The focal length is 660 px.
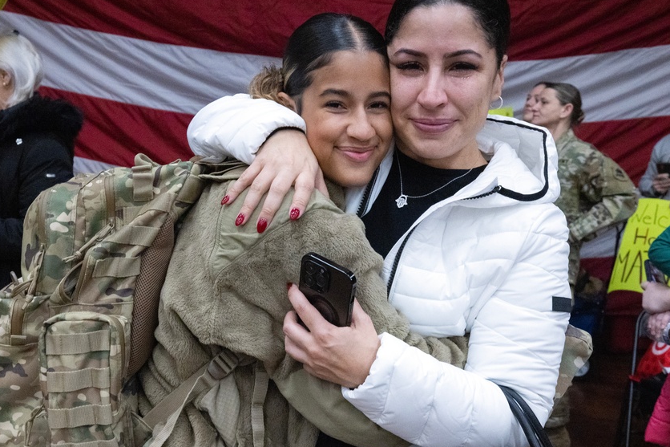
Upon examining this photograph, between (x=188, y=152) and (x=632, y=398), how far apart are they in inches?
123

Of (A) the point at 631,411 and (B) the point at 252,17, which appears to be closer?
(A) the point at 631,411

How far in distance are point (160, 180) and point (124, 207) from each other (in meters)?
0.09

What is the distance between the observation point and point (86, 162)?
4.54 metres

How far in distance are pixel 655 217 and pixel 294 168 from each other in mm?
3804

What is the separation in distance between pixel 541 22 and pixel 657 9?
0.70m

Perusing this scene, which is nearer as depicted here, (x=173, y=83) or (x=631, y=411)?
(x=631, y=411)

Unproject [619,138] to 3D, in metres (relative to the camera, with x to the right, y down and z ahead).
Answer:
(1.96, -0.59, 4.58)

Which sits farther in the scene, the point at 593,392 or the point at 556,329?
the point at 593,392

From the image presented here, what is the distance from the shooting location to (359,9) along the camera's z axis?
4288 millimetres

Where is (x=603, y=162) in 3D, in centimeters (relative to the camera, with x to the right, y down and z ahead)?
(169, -38, 417)

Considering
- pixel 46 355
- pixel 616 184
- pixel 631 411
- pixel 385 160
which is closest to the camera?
pixel 46 355

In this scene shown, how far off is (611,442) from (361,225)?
336cm

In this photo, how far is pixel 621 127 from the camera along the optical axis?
4536mm

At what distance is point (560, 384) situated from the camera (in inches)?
58.5

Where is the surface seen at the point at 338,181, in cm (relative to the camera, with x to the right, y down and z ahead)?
(1, -9, 144)

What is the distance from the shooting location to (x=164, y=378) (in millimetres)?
1276

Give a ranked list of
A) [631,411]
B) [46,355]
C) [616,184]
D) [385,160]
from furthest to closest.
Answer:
[616,184] → [631,411] → [385,160] → [46,355]

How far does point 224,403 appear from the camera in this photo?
124cm

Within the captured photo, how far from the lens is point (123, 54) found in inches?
172

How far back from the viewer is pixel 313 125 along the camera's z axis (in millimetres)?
1433

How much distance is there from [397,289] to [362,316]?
0.15 meters

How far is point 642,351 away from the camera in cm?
509
